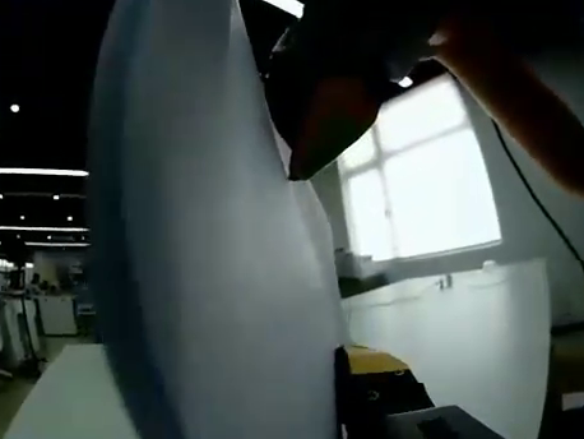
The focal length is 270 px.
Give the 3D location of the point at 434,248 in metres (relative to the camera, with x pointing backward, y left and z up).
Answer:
(-2.491, -1.457, -0.299)

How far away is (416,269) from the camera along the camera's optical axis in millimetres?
2601

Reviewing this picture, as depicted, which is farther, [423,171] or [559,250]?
[423,171]

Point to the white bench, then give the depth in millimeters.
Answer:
(460, 334), 531 millimeters

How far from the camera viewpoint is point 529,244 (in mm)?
1700

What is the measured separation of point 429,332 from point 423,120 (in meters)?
2.702

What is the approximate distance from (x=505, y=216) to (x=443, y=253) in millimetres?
752

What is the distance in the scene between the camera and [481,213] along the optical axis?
6.947 ft

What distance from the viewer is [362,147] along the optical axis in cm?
326.4

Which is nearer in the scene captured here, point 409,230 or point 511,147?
point 511,147

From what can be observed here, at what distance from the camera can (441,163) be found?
2.464 m

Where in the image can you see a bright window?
[422,181]

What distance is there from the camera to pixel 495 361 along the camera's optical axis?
13.06 inches

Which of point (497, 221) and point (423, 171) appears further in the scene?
point (423, 171)

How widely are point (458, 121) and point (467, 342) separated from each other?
2.637 metres

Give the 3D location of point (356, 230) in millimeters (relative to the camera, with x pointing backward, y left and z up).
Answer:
(-3269, -796, -135)

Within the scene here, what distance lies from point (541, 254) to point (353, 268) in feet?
6.045

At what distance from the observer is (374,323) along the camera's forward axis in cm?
88.9

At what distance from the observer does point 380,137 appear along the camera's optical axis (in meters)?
3.068
